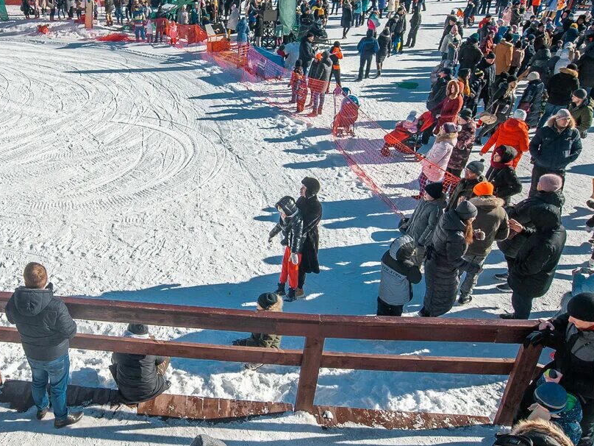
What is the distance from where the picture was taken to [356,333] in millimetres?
3712

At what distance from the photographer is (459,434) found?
432 cm

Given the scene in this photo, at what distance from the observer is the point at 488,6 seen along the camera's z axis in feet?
87.3

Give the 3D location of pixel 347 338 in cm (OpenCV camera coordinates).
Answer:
(28, 74, 352)

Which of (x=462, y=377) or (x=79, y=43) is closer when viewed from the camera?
(x=462, y=377)

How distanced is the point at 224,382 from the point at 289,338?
134 centimetres

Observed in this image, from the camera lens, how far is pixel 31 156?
9.61 meters

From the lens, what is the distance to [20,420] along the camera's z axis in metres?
3.69

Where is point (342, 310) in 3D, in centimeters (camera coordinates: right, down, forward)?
(45, 104, 644)

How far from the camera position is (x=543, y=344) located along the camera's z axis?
12.8ft

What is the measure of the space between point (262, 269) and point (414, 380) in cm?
259

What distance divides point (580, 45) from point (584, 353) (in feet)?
41.9

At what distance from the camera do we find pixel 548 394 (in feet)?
10.9

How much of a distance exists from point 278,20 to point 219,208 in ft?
39.2

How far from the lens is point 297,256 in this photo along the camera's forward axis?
636 centimetres

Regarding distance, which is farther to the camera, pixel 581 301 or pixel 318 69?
pixel 318 69

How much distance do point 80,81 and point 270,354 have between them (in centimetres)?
1333

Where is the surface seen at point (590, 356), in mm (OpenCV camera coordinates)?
(1738, 806, 3695)

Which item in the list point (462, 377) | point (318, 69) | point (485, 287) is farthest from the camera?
point (318, 69)

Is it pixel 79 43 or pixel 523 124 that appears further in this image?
pixel 79 43

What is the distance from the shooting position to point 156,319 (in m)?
3.44

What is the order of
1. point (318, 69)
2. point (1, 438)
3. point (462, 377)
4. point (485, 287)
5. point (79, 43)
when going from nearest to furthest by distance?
point (1, 438)
point (462, 377)
point (485, 287)
point (318, 69)
point (79, 43)

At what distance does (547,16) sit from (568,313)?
796 inches
